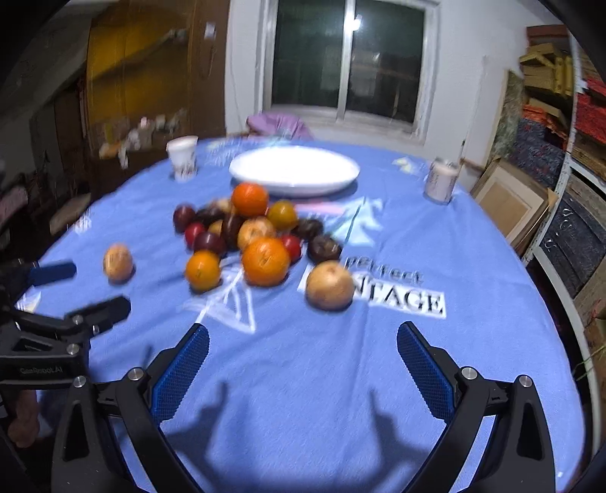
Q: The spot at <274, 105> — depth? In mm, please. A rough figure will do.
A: 1450
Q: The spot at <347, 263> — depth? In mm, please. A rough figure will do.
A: 269
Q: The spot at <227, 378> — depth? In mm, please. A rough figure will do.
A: 156
